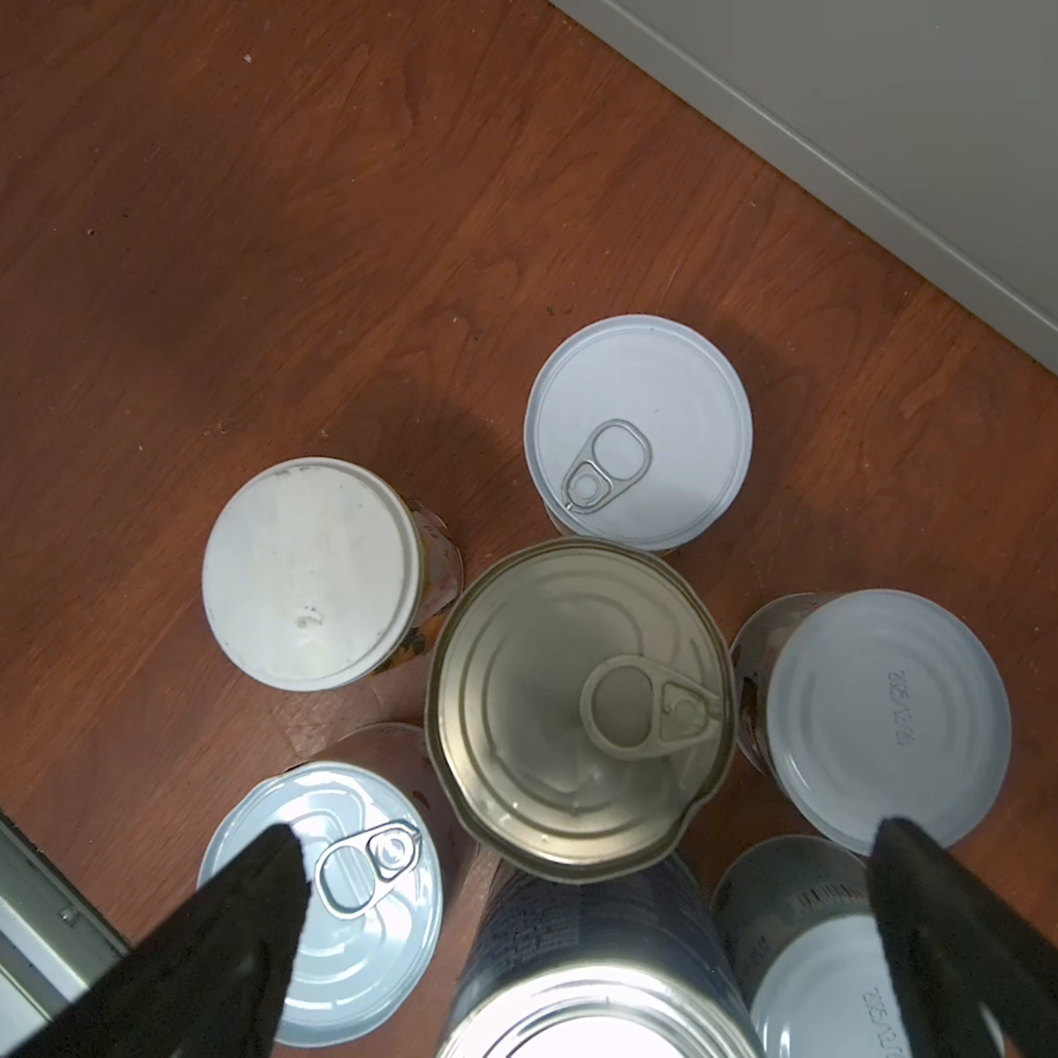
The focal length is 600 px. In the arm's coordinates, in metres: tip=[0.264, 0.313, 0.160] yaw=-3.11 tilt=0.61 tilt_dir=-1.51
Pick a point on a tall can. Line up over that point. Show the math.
Tall can: pixel (582, 674)
Going straight down, the gripper lands at: (582, 777)
Error right in the image ≈ 0.001 m
Error up in the image ≈ 0.022 m
Image right, in the arm's axes = (cos(yaw), sin(yaw)) = (cos(-3.11), sin(-3.11)) = (-1.000, -0.032)
Image up, in the arm's axes = (-sin(yaw), cos(yaw)) = (0.032, -1.000)
Move = error right × image right + error up × image up = 0.001 × (-1.000, -0.032) + 0.022 × (0.032, -1.000) = (0.000, -0.022) m
Target = tip + move = (0.264, 0.313) + (0.000, -0.022) = (0.264, 0.291) m
Distance to move = √(0.000² + (-0.022)²) = 0.022 m
Lined up already (within 0.02 m)? 0.022 ≥ 0.02, so no
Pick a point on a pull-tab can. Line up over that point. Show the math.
Pull-tab can: pixel (388, 850)
Going straight down, the gripper lands at: (582, 777)
Error right in the image ≈ -0.059 m
Error up in the image ≈ -0.032 m
Image right, in the arm's axes = (cos(yaw), sin(yaw)) = (cos(-3.11), sin(-3.11)) = (-1.000, -0.032)
Image up, in the arm's axes = (-sin(yaw), cos(yaw)) = (0.032, -1.000)
Move = error right × image right + error up × image up = -0.059 × (-1.000, -0.032) + (-0.032) × (0.032, -1.000) = (0.058, 0.034) m
Target = tip + move = (0.264, 0.313) + (0.058, 0.034) = (0.322, 0.347) m
Distance to move = √(0.058² + 0.034²) = 0.067 m
Lined up already (within 0.02 m)? 0.067 ≥ 0.02, so no
